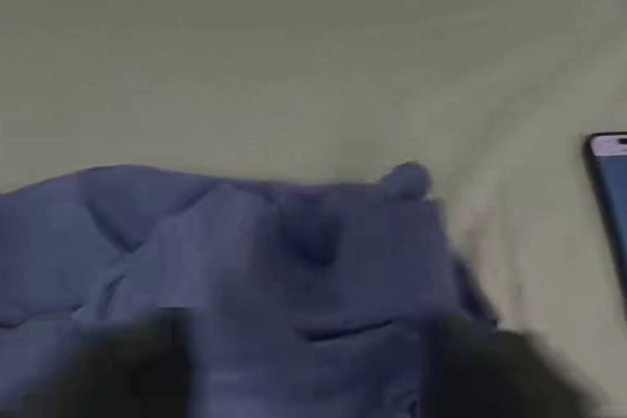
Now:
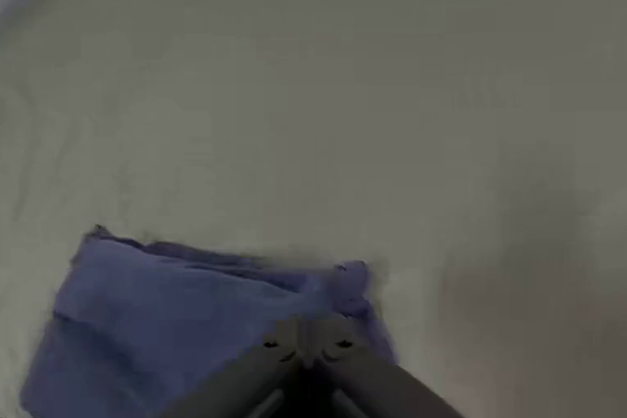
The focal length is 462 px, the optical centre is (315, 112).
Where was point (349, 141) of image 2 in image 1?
[70, 74]
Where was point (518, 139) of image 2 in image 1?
[213, 64]
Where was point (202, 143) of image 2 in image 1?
out of view
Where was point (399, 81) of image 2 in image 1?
[123, 21]
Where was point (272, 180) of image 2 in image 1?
[4, 113]
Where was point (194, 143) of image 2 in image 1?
out of view
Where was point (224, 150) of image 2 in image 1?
out of view
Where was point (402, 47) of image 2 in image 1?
out of view
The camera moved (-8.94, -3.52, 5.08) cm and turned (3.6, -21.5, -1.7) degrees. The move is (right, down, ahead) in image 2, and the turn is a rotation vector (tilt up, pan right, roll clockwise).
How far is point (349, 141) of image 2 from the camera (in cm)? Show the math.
In image 1: (70, 74)
Lens distortion: too large to triangulate
Depth by eye ≈ 36.3 cm
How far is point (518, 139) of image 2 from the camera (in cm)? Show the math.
In image 1: (213, 64)
Lens distortion: too large to triangulate
Depth by eye ≈ 31.4 cm
